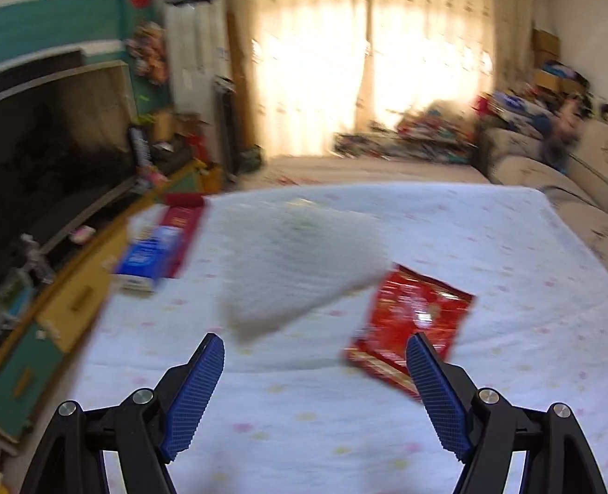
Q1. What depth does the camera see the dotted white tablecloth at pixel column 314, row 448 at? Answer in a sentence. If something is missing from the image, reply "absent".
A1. Its depth is about 0.133 m.

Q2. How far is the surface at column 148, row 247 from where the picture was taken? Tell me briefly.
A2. About 0.264 m from the camera.

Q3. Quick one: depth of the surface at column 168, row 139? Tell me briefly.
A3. Around 1.733 m.

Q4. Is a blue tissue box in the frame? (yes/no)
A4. Yes

